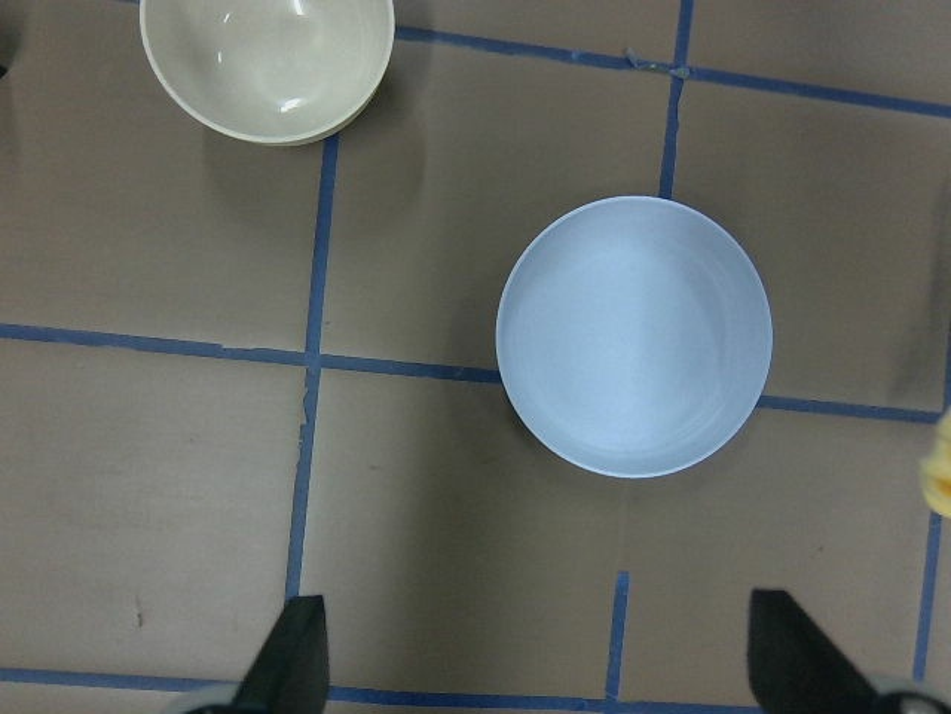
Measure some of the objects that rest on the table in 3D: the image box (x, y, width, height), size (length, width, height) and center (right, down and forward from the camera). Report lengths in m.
- white bowl: [496, 196, 277, 281], [0.198, 0.197, 0.022], [0.117, -0.014, 0.510] m

